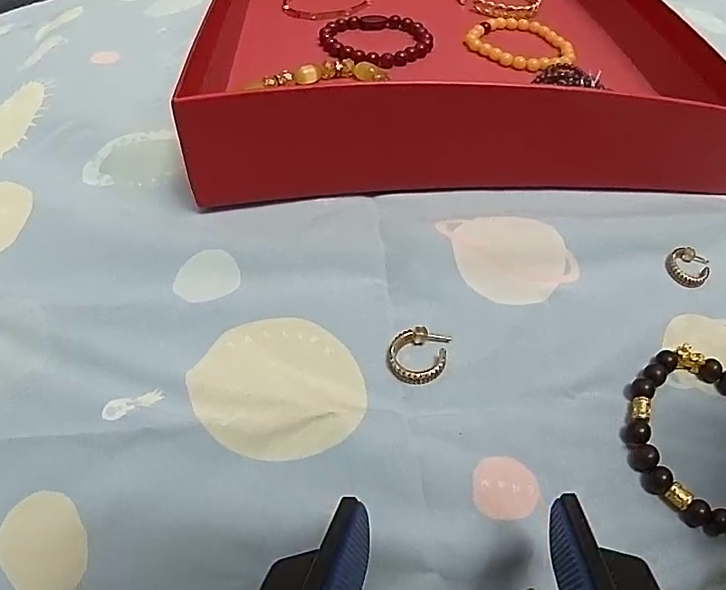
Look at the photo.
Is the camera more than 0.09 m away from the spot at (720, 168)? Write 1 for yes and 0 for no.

1

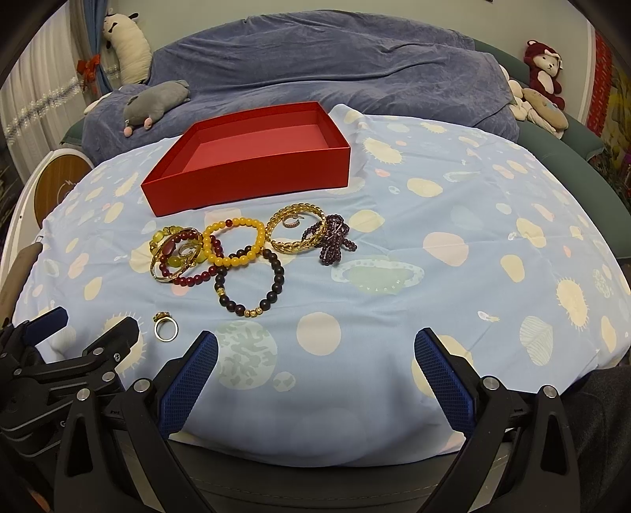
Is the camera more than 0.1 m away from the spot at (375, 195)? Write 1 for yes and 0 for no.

1

